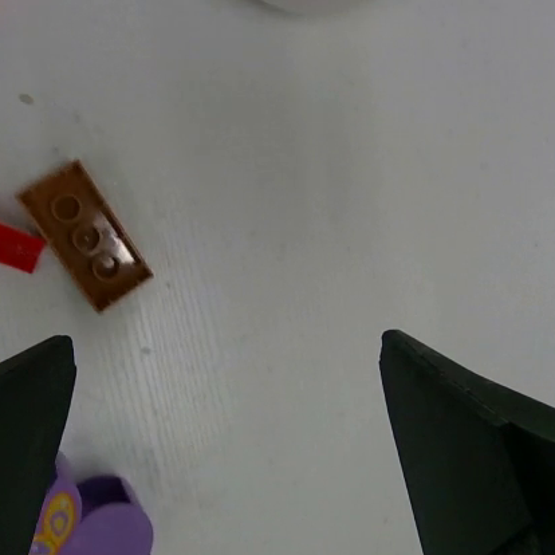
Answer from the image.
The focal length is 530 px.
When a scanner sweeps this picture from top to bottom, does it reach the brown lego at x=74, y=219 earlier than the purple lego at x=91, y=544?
Yes
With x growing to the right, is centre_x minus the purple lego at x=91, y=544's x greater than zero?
Yes
